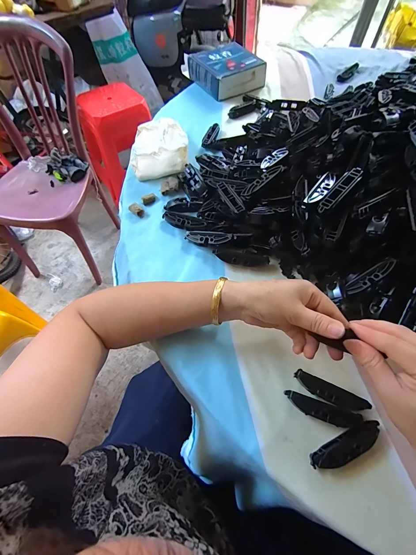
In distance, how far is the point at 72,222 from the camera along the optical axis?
107.2 centimetres

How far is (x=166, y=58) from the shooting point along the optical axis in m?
1.899

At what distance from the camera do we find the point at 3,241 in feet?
4.782

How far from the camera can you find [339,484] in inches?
10.30

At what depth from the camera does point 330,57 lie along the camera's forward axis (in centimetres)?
77.1

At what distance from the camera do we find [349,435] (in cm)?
27.4

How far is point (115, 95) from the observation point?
4.537 ft

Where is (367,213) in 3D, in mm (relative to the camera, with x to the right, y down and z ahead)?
(194, -78, 322)

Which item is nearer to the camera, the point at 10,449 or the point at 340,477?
the point at 10,449

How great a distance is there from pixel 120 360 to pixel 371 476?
104.5 centimetres

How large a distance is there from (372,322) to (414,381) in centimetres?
5.9

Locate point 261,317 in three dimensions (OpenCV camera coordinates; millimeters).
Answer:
(56, 41, 276)

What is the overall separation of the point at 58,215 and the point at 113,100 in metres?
0.749

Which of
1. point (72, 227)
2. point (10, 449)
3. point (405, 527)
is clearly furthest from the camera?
point (72, 227)

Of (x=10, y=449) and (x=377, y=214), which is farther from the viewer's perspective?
(x=377, y=214)

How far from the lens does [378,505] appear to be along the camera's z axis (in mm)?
253

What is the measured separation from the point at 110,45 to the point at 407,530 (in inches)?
97.97

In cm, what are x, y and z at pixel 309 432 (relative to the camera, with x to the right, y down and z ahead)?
(10.8, 16.5, 28.3)

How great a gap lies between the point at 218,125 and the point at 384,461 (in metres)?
0.618

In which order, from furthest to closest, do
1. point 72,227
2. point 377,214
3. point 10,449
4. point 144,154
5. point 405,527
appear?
1. point 72,227
2. point 144,154
3. point 377,214
4. point 405,527
5. point 10,449

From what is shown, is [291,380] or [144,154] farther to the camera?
[144,154]

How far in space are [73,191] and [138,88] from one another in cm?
135.6

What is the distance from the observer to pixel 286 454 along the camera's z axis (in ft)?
0.898
